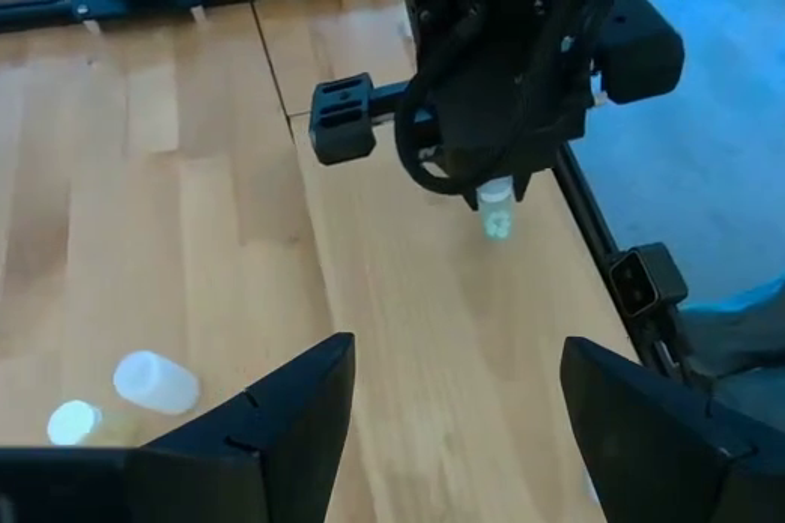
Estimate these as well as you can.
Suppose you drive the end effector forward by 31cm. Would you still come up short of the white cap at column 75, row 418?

no

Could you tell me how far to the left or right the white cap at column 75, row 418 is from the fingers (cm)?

left 21.6cm

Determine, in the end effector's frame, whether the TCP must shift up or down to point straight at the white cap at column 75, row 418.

down

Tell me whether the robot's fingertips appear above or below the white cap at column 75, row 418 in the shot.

above

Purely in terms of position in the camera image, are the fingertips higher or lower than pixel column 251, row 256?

lower

